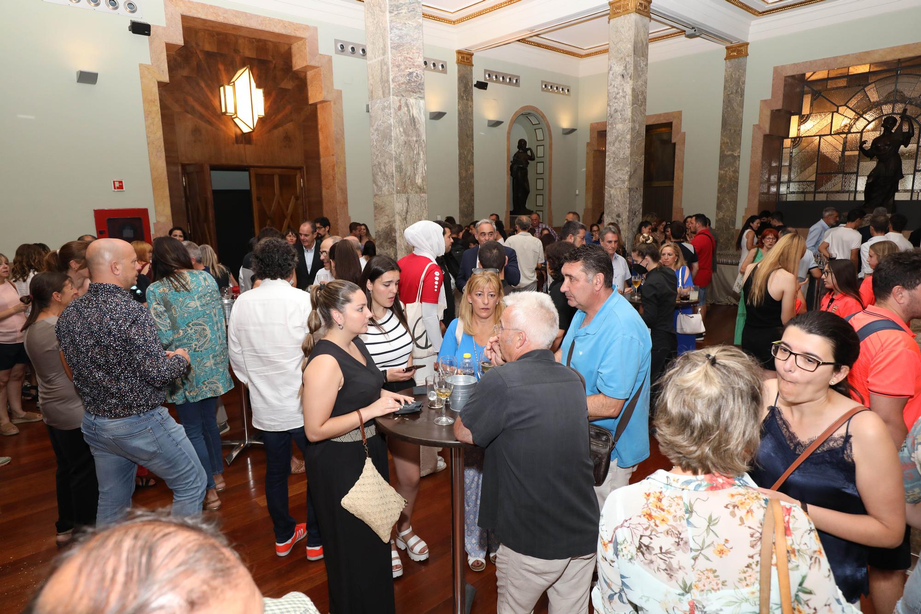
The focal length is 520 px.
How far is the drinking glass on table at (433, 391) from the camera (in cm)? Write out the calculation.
Opposite edges: (433, 375), (436, 408)
True size ≈ 14.9 cm
Apparent size = √((436 − 433)² + (408 − 375)²) = 33 px
Depth = focal length × true size ÷ apparent size = 520 × 14.9 ÷ 33 = 234.8 cm
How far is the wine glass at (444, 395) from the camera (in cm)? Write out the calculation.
Opposite edges: (444, 375), (444, 426)
True size ≈ 21.4 cm
Apparent size = 426 − 375 = 51 px
Depth = focal length × true size ÷ apparent size = 520 × 21.4 ÷ 51 = 218.2 cm
